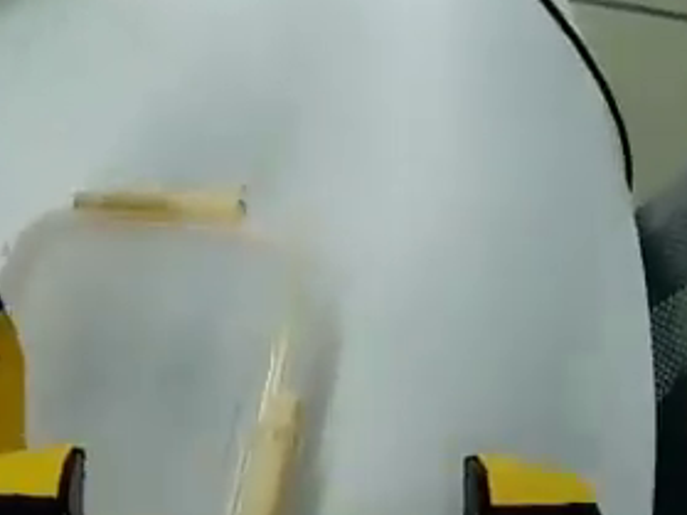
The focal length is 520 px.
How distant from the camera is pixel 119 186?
26.6cm

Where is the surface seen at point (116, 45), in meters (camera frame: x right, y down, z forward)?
(-0.167, -0.158, 0.341)

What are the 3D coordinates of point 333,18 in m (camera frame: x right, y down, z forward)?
(-0.004, -0.163, 0.331)

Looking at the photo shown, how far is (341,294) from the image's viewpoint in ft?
0.74

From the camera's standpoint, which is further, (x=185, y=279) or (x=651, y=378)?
(x=185, y=279)

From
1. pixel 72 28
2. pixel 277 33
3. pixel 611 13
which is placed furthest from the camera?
pixel 611 13

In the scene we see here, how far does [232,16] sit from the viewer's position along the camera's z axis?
1.128 feet

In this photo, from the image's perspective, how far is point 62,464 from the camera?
8.5 cm

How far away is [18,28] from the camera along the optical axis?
385 millimetres

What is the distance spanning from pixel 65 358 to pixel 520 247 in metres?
0.21

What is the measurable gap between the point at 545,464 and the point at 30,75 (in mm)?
420

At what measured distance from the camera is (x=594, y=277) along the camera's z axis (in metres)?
0.22

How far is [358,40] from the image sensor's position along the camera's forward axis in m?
0.32

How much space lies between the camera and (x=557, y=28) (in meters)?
0.31

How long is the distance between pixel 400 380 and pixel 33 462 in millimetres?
145

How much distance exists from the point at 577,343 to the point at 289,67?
22.7 cm

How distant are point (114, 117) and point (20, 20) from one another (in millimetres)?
233

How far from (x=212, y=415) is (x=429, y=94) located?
0.672 ft

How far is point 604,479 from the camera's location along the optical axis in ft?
0.57

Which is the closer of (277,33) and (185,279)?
(185,279)

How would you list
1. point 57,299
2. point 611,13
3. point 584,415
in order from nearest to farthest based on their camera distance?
point 584,415
point 57,299
point 611,13

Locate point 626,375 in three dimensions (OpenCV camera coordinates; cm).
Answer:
(12.1, 5.1, 19.5)
